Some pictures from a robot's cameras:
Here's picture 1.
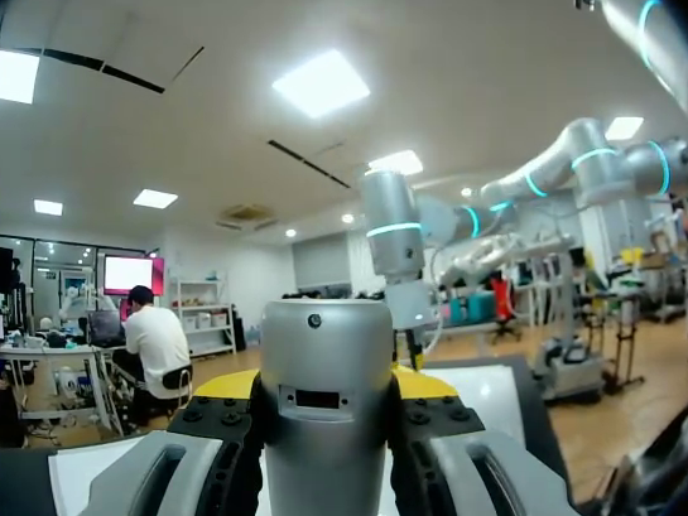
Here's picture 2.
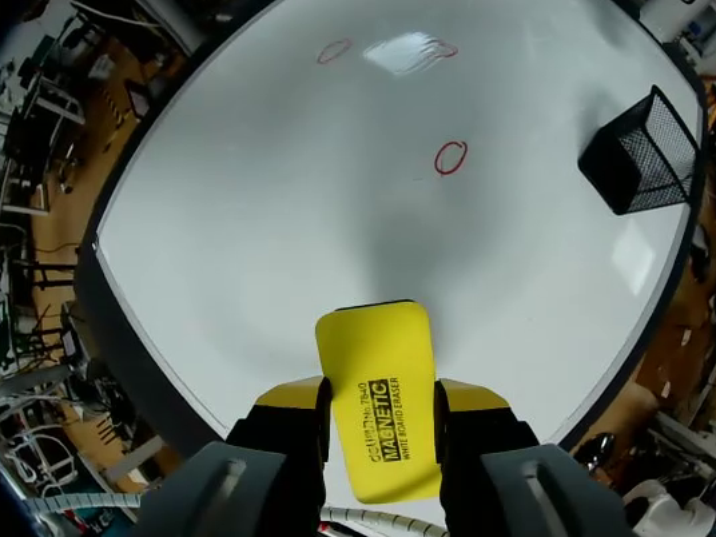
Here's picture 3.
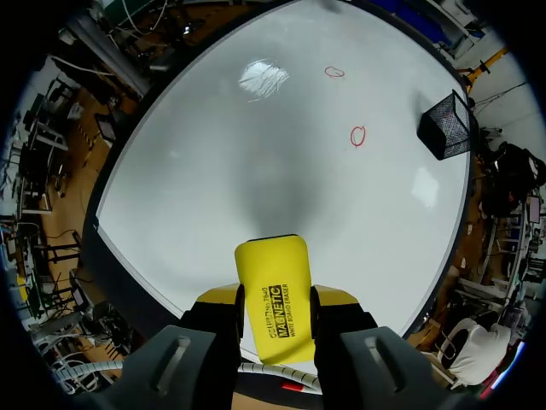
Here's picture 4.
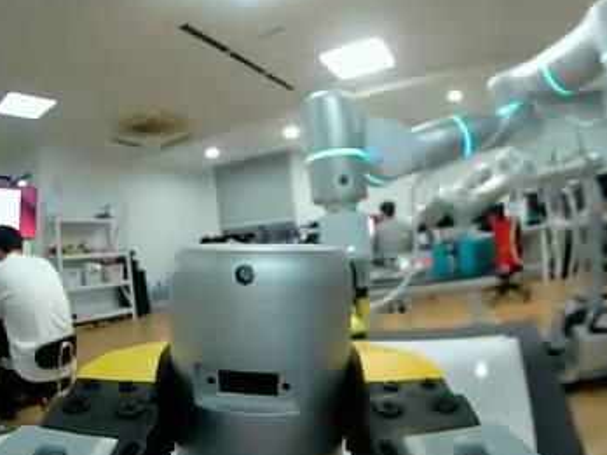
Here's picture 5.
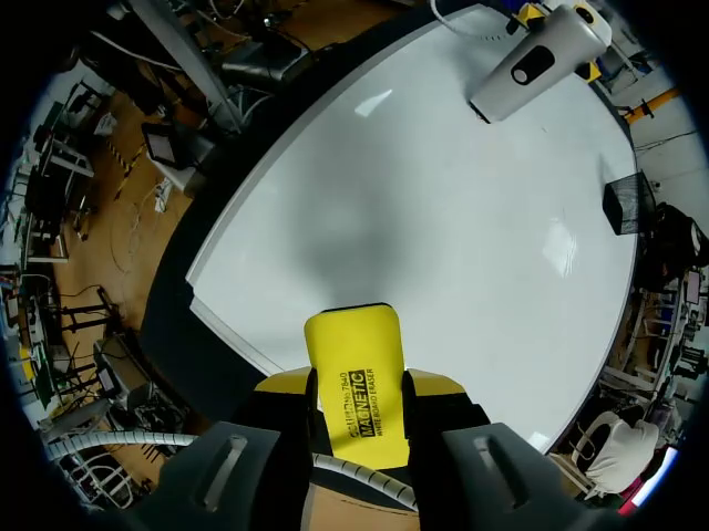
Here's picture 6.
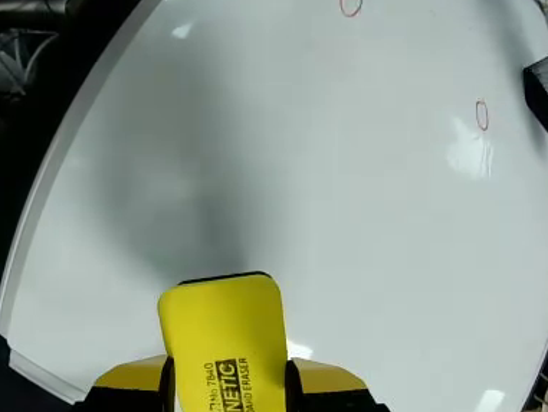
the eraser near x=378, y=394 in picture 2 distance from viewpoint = 0.10 m.
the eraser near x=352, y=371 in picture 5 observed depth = 0.10 m.
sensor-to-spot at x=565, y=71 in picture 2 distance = 0.18 m.
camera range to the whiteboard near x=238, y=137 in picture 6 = 0.19 m.
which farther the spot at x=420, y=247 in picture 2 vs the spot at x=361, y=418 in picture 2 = The spot at x=420, y=247 in picture 2.
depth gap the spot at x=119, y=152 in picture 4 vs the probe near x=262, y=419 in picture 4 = 4.93 m.
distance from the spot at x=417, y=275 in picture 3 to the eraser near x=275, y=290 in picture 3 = 0.26 m.
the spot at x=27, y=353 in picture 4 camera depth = 1.19 m.
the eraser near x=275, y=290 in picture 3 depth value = 0.10 m.
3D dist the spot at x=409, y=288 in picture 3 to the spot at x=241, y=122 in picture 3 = 0.35 m.
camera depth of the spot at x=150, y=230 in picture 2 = 0.25 m.
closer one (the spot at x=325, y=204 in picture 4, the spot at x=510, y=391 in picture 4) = The spot at x=510, y=391 in picture 4.
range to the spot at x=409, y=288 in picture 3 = 0.21 m.
